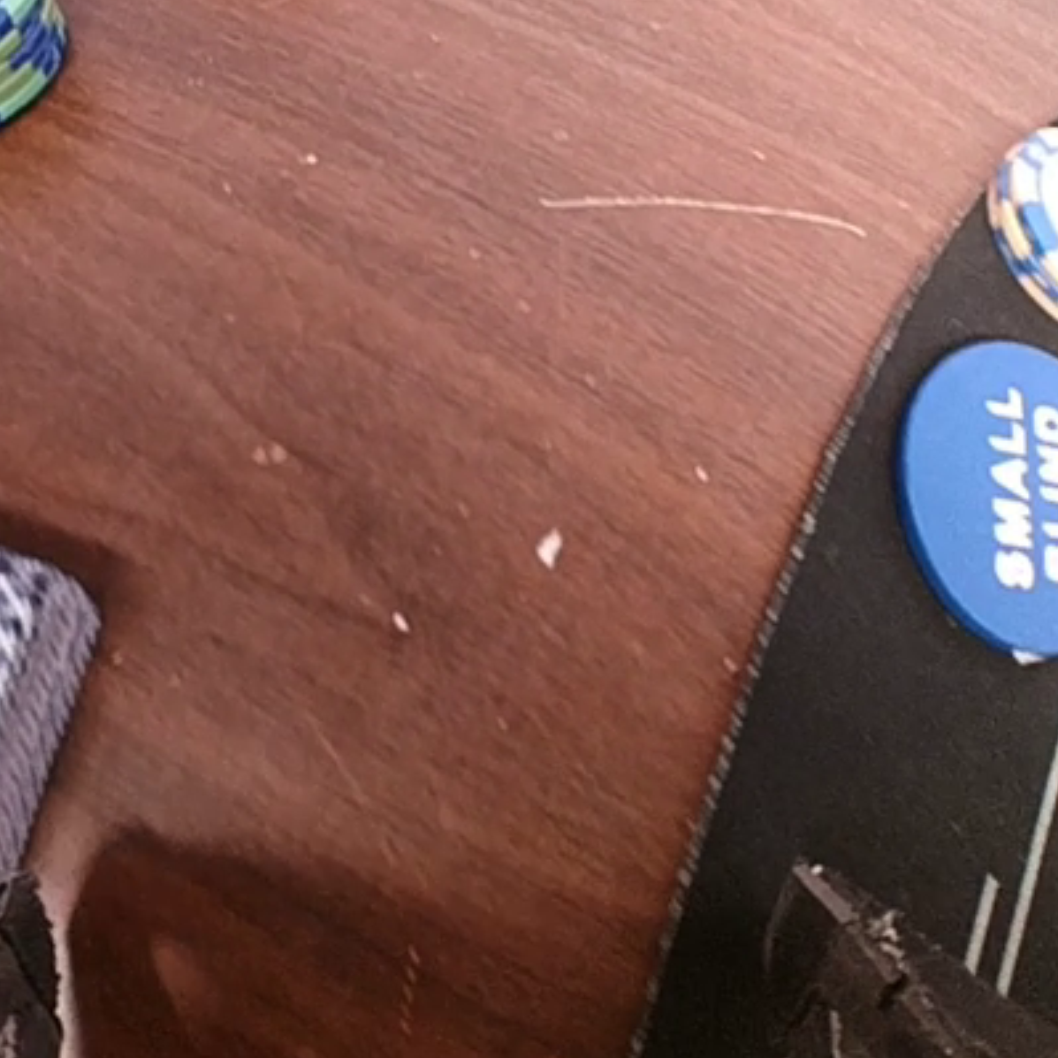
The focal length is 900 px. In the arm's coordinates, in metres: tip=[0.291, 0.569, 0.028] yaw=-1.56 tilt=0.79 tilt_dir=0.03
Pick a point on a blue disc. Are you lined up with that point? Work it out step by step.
Blue disc: at (1024, 513)
Where the gripper would land, going straight down: (421, 930)
Gap right in the image ≈ 0.089 m
Gap up in the image ≈ 0.048 m
Image right, in the arm's axes = (cos(yaw), sin(yaw)) = (cos(-1.56), sin(-1.56)) = (0.011, -1.000)
Image up, in the arm's axes = (-sin(yaw), cos(yaw)) = (1.000, 0.011)
Move = gap right · image right + gap up · image up = 0.089 · (0.011, -1.000) + 0.048 · (1.000, 0.011) = (0.049, -0.088) m
Goal = tip + move = (0.291, 0.569) + (0.049, -0.088) = (0.340, 0.481) m
Distance to move = √(0.049² + (-0.088)²) = 0.101 m
Lined up (within 0.02 m)? 0.101 ≥ 0.02, so no
